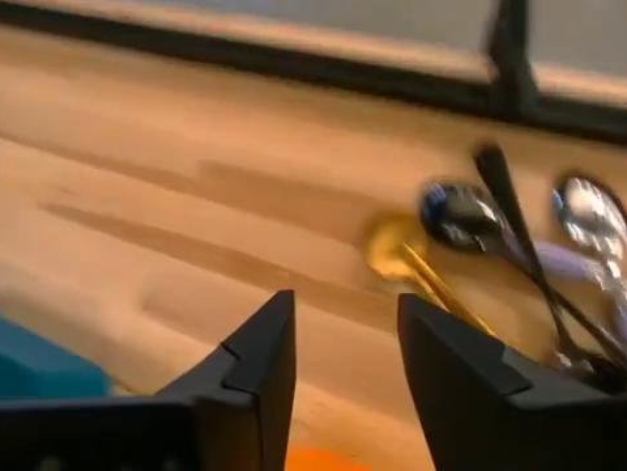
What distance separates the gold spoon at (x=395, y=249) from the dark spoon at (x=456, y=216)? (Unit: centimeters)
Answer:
4.0 cm
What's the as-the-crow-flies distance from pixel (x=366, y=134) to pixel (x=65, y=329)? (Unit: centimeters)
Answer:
24.4 cm
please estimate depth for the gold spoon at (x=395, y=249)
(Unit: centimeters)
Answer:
25.3 cm
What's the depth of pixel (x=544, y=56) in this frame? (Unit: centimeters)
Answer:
26.1 cm
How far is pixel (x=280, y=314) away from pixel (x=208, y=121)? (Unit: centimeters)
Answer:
24.9 cm
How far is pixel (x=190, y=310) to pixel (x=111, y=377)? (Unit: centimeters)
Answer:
6.8 cm
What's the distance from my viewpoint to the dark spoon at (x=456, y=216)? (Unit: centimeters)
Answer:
24.3 cm
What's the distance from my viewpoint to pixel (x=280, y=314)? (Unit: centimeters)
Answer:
8.7 cm
